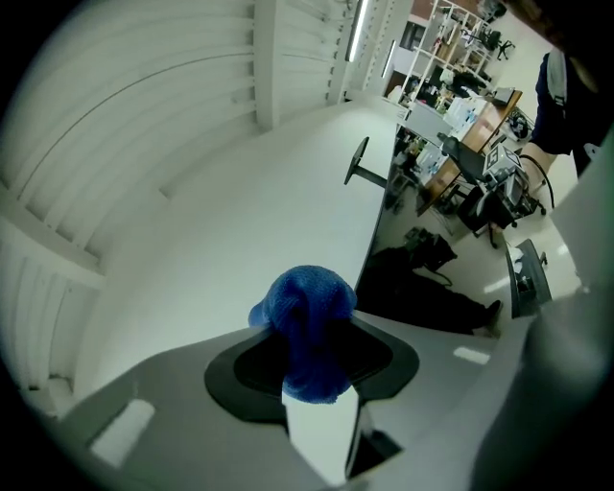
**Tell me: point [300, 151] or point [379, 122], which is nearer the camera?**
point [300, 151]

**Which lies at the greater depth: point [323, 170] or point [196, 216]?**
point [323, 170]

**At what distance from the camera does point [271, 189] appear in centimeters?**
86.3 cm

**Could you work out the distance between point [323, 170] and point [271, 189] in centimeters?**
42.8 cm

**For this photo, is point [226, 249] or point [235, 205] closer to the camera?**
point [226, 249]

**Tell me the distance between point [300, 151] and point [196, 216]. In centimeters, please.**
91.1 cm

